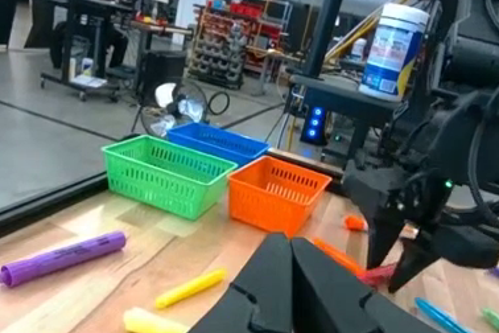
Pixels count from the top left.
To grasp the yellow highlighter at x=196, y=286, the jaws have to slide left.
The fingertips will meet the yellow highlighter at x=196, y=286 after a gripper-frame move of 5.4 cm to the left, 12.7 cm down and 17.4 cm forward.
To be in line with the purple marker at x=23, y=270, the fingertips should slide 16.7 cm to the left.
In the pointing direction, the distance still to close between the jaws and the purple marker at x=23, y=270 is 15.2 cm.
